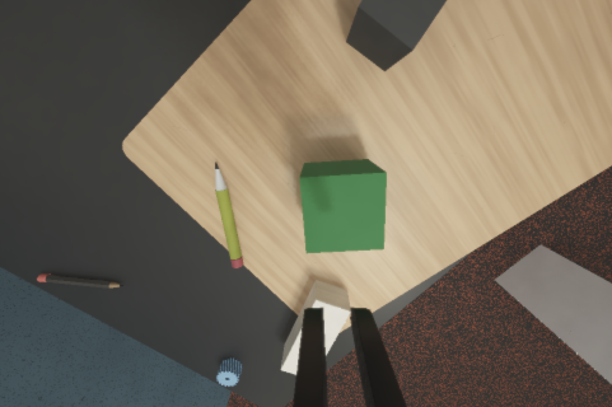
Q1. Sideways move to line up with the cube located at <344, 205>, please. Answer in cm. Return JSON. Count right as positive.
A1. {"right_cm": 1.1}

Q2. pointing at the gear: required horizontal and vertical move
Answer in cm. Return JSON. Count right and down as positive.
A2. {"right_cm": -11.2, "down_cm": 20.0}

Q3. need to line up on the block located at <405, 3>, how much each way
Answer in cm. Return JSON. Positive means right and down.
A3. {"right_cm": 3.9, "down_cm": -14.4}

Q4. Please find the distance between the marker located at <228, 219> and the gripper's fingertips. Answer in cm. Return JSON.
A4. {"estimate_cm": 14.9}

Q5. How far must the arm move sideways so the gripper is aligned with the surface at <468, 233>? Answer in cm. Return JSON. Use signs: + is right.
A5. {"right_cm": 14.6}

Q6. Where is the pencil located at <78, 281> left-right relative to the gripper fingers, and how far? Answer in cm. Return JSON. Positive means right.
A6. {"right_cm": -26.3}

